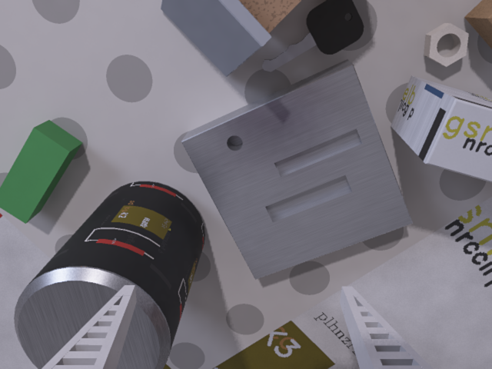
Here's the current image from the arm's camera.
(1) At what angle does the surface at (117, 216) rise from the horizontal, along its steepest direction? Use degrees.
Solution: 90
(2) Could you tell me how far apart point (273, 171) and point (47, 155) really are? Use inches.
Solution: 5.4
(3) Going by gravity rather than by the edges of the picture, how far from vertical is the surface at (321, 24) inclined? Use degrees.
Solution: 90
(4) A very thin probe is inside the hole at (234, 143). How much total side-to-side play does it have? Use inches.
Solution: 0.4
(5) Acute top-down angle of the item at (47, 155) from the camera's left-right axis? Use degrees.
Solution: 53
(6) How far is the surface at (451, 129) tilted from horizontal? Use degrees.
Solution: 0
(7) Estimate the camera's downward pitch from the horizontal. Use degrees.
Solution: 68
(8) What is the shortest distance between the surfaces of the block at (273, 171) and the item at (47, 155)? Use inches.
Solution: 2.7
